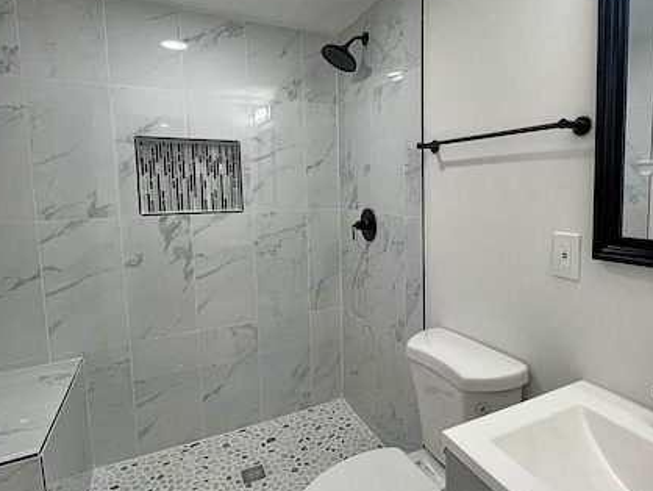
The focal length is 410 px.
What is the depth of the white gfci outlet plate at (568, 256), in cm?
111.9
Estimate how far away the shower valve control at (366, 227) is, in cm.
209.6
